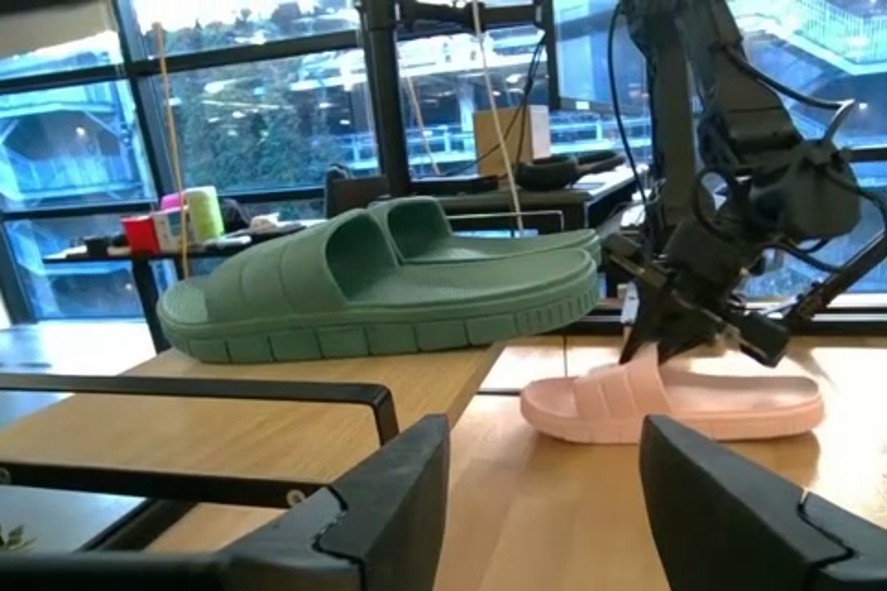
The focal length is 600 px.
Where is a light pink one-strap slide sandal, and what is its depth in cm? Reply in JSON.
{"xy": [586, 409], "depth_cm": 49.6}
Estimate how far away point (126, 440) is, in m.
0.20
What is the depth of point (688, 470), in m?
0.09
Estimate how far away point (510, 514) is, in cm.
42.3
